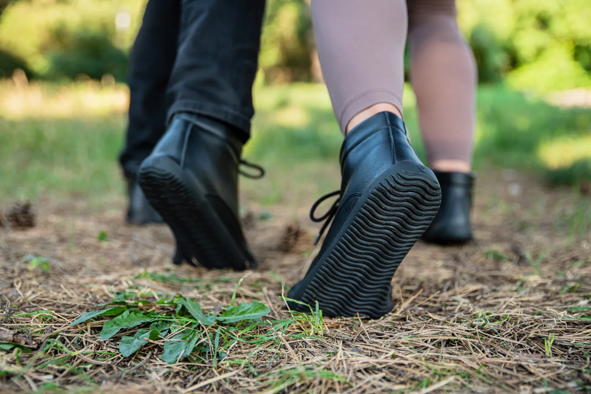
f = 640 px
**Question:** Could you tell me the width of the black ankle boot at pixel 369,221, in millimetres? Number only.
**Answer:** 117

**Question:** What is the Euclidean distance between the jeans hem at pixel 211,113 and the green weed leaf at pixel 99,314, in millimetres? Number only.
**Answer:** 316

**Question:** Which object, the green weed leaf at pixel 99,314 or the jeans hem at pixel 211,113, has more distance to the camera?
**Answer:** jeans hem

